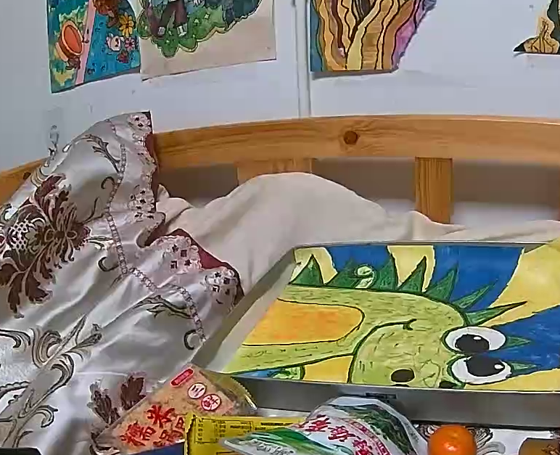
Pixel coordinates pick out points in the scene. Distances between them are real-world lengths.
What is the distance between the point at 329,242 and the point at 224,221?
0.441 feet

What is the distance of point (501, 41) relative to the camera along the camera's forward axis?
65.2 centimetres

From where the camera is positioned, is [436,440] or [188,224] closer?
[436,440]

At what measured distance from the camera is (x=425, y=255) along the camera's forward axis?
0.60 meters

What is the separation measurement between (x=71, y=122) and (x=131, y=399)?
2.339 feet

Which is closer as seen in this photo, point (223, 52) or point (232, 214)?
point (232, 214)

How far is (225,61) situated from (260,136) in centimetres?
16.1

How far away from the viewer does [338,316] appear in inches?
21.86

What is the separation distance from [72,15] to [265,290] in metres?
0.72

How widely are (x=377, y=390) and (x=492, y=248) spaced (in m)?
0.26

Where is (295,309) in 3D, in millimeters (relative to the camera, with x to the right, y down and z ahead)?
(17, 89, 589)

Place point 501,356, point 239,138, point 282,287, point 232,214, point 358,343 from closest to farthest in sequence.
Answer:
1. point 501,356
2. point 358,343
3. point 282,287
4. point 232,214
5. point 239,138

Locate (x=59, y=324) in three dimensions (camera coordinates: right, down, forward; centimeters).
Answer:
(-25.7, 9.7, 58.2)

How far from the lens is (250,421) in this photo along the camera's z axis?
32.3 centimetres

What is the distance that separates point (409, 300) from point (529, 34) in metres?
0.40

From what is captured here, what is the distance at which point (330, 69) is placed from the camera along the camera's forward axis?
2.515 feet

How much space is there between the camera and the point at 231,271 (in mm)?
623

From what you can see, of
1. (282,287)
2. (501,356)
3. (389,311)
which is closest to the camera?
(501,356)

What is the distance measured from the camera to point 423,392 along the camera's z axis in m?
0.37

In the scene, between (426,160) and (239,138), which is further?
(239,138)

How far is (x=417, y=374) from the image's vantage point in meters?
0.43

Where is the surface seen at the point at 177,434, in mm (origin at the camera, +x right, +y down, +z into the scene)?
(-83, 152, 390)

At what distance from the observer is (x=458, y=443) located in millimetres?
324
